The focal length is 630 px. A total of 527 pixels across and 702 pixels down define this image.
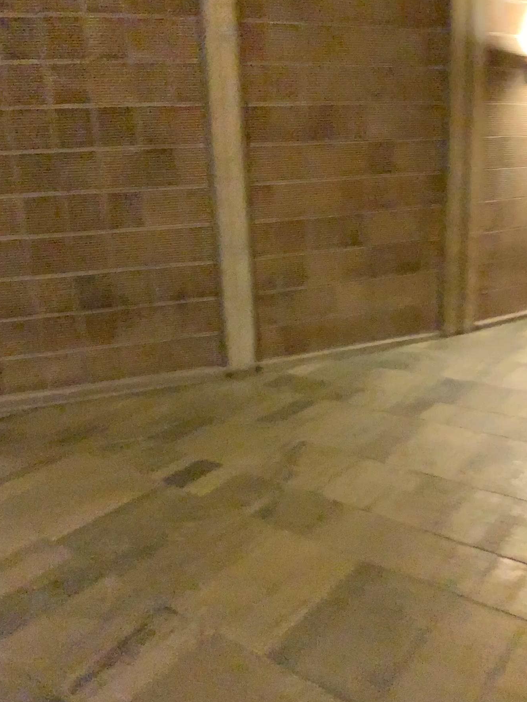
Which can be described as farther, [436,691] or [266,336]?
[266,336]

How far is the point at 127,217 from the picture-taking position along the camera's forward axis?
163 inches

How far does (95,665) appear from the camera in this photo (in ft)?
6.18

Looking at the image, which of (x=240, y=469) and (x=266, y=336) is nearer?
(x=240, y=469)

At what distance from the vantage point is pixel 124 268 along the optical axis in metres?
4.23

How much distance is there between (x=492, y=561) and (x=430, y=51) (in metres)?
3.94

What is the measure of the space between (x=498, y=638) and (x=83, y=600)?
1354 mm

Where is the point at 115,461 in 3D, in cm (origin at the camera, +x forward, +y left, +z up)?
(328, 76, -57)

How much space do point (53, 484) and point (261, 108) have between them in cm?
281

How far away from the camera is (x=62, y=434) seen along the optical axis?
3.68 meters

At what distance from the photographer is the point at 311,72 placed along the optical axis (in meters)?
4.41

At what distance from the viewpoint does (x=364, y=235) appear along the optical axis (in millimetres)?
4904

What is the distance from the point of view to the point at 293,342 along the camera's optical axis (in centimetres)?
486

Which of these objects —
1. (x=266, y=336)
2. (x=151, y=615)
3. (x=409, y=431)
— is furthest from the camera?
(x=266, y=336)

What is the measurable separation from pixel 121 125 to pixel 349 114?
1.68m

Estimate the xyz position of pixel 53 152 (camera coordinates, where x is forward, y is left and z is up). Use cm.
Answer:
(391, 130, 123)

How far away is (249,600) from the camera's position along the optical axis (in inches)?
84.1

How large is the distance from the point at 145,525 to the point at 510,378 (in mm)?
2693

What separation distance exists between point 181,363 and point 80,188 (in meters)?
1.36

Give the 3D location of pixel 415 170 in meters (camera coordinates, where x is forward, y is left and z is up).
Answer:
(4.97, -1.20, 1.43)

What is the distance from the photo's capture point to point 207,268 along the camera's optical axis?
173 inches

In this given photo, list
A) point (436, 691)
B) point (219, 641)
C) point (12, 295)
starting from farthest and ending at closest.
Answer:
point (12, 295), point (219, 641), point (436, 691)

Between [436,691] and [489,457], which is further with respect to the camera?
[489,457]
